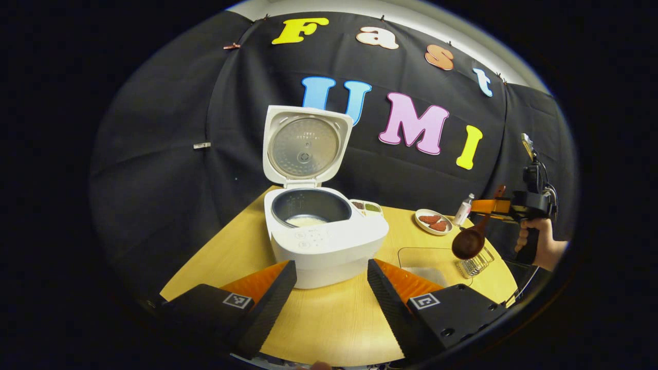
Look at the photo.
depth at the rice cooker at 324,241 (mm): 245
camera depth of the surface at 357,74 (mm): 594
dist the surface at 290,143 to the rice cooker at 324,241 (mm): 298
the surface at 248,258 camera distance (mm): 364
